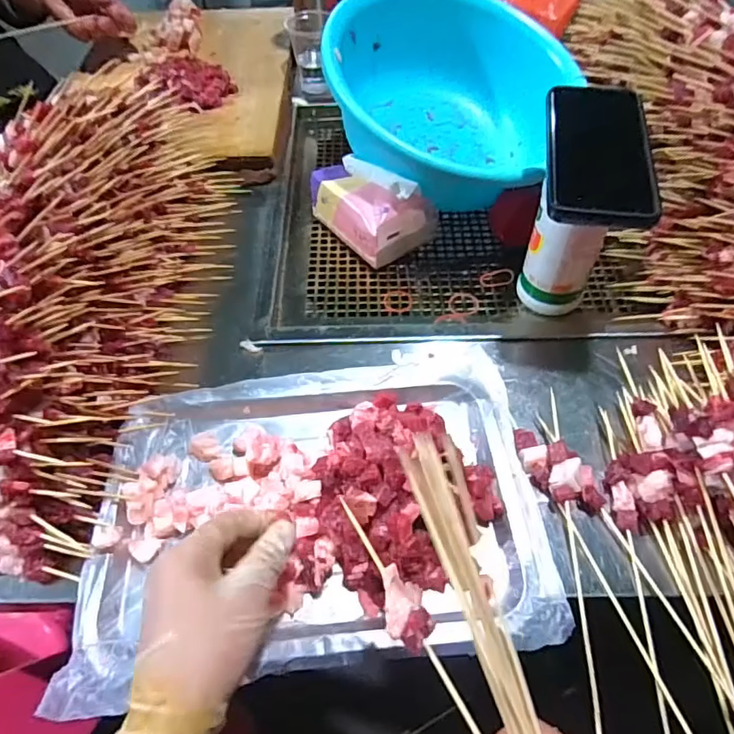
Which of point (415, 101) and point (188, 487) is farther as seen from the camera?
point (415, 101)

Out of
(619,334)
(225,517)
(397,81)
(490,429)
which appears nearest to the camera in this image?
(225,517)

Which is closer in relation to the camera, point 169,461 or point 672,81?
point 169,461

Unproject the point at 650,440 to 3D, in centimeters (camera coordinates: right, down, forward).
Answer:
(20.9, 5.4, 39.2)

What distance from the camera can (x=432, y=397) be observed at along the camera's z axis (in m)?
0.453

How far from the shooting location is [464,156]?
0.657 m

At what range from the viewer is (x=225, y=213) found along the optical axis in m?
0.592

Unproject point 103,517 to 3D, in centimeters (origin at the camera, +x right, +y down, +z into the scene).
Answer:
(-19.0, 10.8, 38.4)

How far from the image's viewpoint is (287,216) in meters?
0.622

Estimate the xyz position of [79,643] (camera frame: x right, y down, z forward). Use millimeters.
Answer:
(-183, 176, 339)

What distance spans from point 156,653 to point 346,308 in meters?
0.368

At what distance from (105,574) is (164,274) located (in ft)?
0.930

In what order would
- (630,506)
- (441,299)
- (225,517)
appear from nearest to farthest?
(225,517) → (630,506) → (441,299)

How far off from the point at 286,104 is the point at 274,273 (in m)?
0.297

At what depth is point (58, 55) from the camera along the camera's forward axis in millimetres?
895

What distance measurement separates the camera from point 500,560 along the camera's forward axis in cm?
37.6

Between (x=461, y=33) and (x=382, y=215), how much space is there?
26.9cm

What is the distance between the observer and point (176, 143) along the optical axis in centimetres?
61.7

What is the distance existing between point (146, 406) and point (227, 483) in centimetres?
10.1

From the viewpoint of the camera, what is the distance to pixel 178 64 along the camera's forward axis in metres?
0.703

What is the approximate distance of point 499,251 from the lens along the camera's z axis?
23.30 inches

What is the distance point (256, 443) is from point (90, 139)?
0.339 metres

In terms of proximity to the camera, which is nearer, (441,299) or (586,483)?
(586,483)
